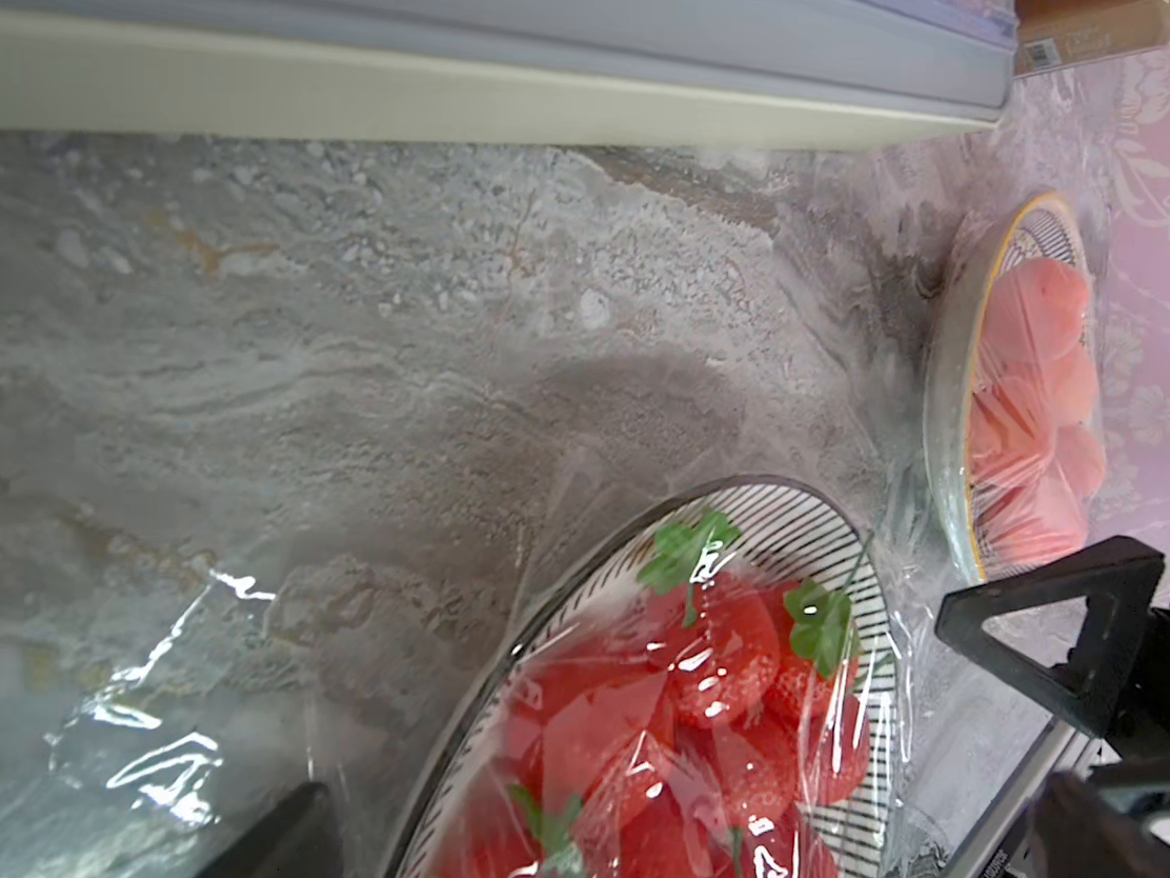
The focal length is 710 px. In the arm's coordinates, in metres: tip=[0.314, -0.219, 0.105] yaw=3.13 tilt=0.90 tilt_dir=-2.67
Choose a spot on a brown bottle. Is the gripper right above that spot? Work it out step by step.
Brown bottle: at (1122, 10)
Where the gripper would land: (377, 625)
Gap right in the image ≈ 0.333 m
Gap up in the image ≈ 0.204 m
Image right, in the arm's axes = (cos(yaw), sin(yaw)) = (cos(3.13), sin(3.13)) = (-1.000, 0.012)
Image up, in the arm's axes = (-sin(yaw), cos(yaw)) = (-0.012, -1.000)
Move = gap right · image right + gap up · image up = 0.333 · (-1.000, 0.012) + 0.204 · (-0.012, -1.000) = (-0.335, -0.200) m
New position = tip + move = (0.314, -0.219) + (-0.335, -0.200) = (-0.021, -0.419) m
Distance to move = √((-0.335)² + (-0.200)²) = 0.390 m
Lined up (within 0.02 m)? 0.390 ≥ 0.02, so no
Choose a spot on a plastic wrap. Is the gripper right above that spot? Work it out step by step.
Plastic wrap: at (638, 856)
Where the gripper would land: (377, 625)
Gap right in the image ≈ 0.041 m
Gap up in the image ≈ -0.055 m
Image right, in the arm's axes = (cos(yaw), sin(yaw)) = (cos(3.13), sin(3.13)) = (-1.000, 0.012)
Image up, in the arm's axes = (-sin(yaw), cos(yaw)) = (-0.012, -1.000)
Move = gap right · image right + gap up · image up = 0.041 · (-1.000, 0.012) + (-0.055) · (-0.012, -1.000) = (-0.040, 0.055) m
New position = tip + move = (0.314, -0.219) + (-0.040, 0.055) = (0.274, -0.164) m
Distance to move = √((-0.040)² + 0.055²) = 0.068 m
Lined up (within 0.02 m)? 0.068 ≥ 0.02, so no
